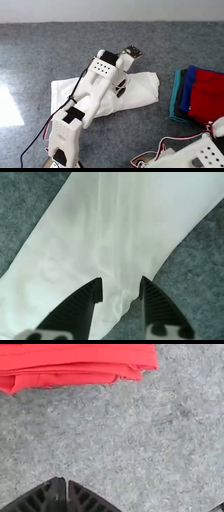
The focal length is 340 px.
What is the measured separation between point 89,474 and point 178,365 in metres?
0.14

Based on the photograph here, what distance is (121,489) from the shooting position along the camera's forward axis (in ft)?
1.03

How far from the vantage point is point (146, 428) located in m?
0.32

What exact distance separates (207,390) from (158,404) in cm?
5.8

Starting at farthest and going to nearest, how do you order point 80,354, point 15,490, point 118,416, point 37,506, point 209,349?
point 209,349 → point 118,416 → point 15,490 → point 80,354 → point 37,506

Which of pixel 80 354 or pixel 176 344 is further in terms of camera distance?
pixel 176 344

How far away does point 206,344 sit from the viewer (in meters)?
0.35

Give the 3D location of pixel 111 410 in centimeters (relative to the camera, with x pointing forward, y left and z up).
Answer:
(31.0, 0.0, 1.6)

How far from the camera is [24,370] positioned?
0.20 m

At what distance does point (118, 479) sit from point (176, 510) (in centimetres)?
7.0

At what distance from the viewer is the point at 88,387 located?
301mm

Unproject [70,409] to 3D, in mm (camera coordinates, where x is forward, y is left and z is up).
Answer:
(294, 35, 16)

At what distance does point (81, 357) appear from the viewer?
20.3 centimetres

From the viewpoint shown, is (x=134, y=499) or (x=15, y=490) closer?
(x=15, y=490)

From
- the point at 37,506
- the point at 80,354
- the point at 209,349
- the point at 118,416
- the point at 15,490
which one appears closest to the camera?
the point at 37,506

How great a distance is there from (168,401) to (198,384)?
1.51 inches

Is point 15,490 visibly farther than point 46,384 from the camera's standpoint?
Yes

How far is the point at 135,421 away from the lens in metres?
0.32

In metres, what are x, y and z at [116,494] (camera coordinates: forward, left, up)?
(0.313, -0.004, -0.060)

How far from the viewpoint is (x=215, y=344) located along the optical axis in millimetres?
355

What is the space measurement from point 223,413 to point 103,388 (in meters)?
0.13

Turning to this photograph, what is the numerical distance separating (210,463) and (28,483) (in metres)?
0.18

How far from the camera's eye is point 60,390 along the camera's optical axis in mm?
290
